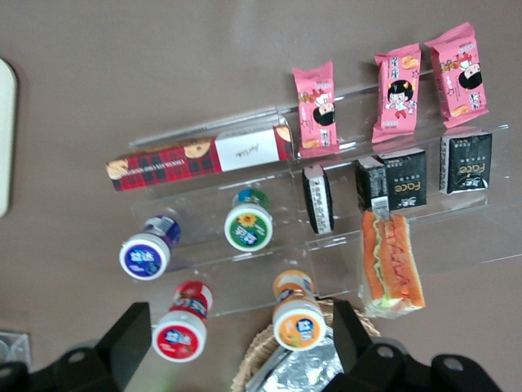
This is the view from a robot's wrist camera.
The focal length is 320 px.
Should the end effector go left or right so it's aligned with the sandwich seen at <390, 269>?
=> right
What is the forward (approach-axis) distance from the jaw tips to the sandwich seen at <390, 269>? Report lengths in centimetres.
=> 15.3
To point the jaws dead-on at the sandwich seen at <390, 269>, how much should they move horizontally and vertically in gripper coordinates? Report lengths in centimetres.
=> right by 13.4 and down by 3.9
